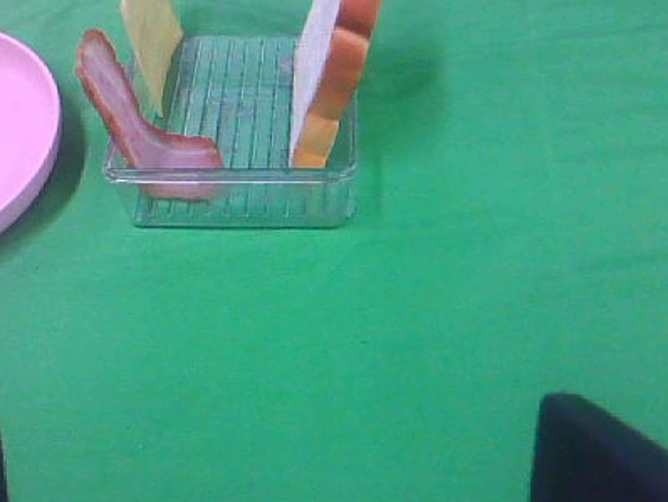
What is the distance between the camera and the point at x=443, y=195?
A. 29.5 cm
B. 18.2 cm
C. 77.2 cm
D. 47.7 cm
D. 47.7 cm
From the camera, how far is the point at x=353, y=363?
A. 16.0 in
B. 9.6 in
A. 16.0 in
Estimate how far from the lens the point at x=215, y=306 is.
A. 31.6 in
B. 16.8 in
B. 16.8 in
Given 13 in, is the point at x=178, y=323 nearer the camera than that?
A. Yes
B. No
B. No
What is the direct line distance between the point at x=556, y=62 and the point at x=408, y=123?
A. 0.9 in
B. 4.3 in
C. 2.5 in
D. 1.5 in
B. 4.3 in
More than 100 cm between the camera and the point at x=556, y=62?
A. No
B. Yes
A. No
